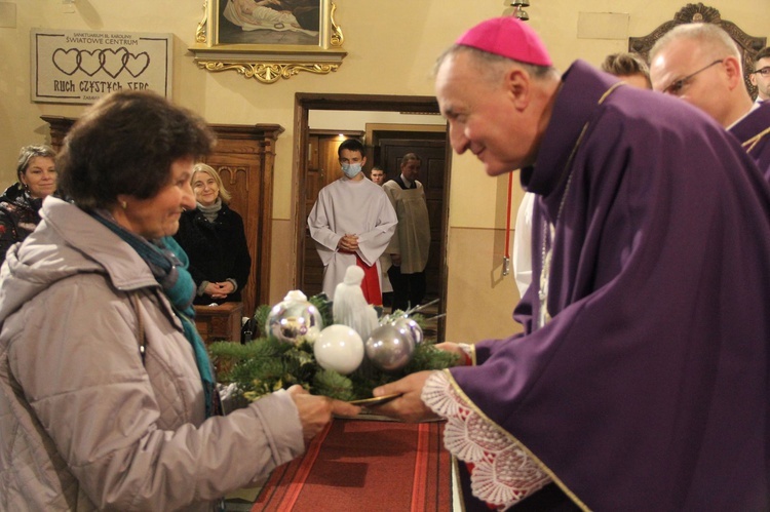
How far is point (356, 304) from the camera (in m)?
1.643
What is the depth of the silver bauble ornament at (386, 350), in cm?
152.4
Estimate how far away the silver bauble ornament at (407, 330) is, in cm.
163.3
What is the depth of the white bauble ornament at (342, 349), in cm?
149.1
